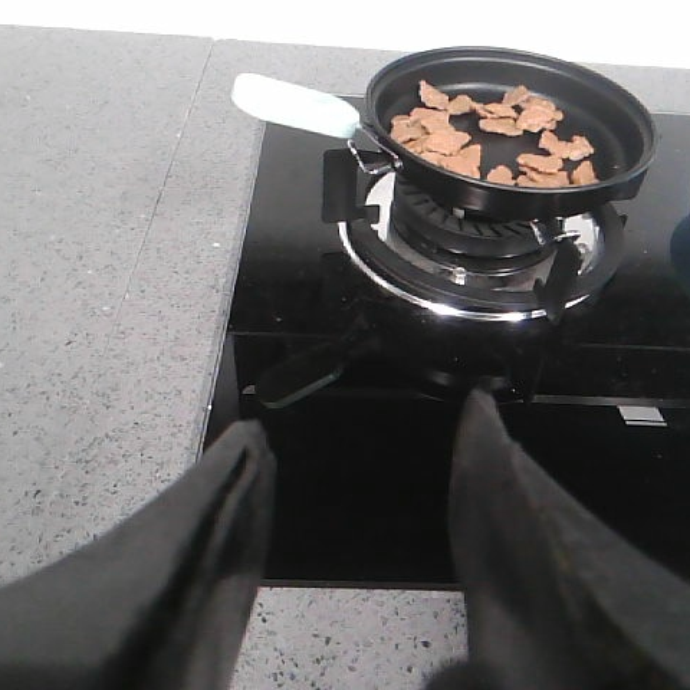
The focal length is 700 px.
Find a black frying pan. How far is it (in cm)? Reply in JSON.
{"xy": [600, 111], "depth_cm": 43.4}
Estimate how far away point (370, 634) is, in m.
0.275
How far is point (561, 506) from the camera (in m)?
0.089
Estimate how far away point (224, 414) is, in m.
0.342
